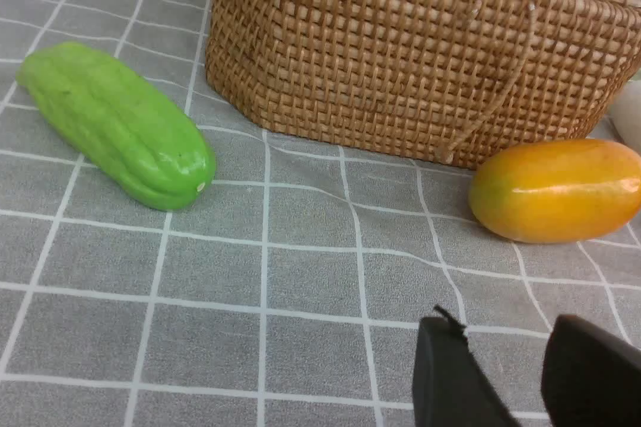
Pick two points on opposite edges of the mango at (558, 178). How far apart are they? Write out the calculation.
True size ~ 5.5 cm
Edge pixels: (555, 141), (564, 241)
Size in the image = sqrt((564 - 555)**2 + (241 - 141)**2) = 100 px
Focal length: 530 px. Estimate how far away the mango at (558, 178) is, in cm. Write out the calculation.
Distance = focal length * true size / size in the image = 530 * 5.5 / 100 = 29.1 cm
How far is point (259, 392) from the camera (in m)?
0.214
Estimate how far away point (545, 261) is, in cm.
32.0
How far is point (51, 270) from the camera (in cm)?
22.9
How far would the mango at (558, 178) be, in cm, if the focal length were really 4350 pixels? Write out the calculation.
Distance = focal length * true size / size in the image = 4350 * 5.5 / 100 = 239.2 cm
